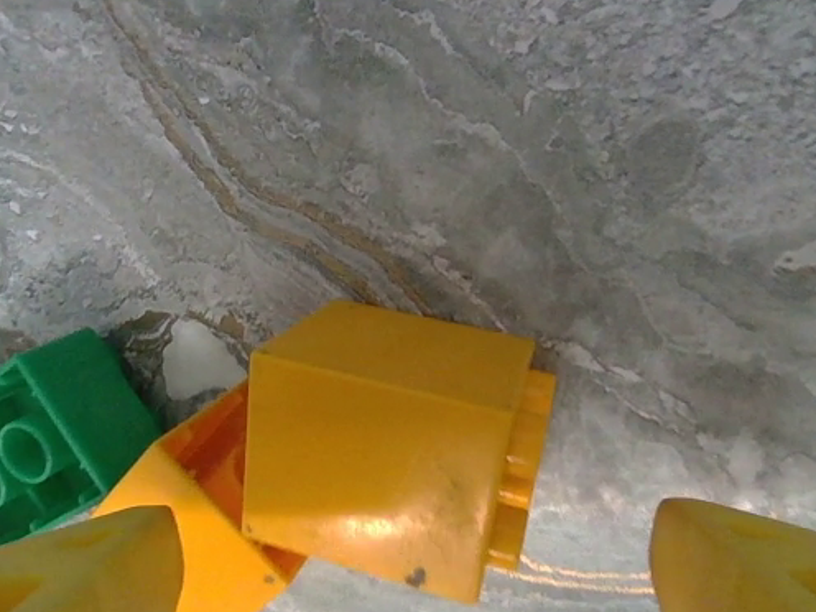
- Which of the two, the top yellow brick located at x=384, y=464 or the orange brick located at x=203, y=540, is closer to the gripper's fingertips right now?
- the top yellow brick
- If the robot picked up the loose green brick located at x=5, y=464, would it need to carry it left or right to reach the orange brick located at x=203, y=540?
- right
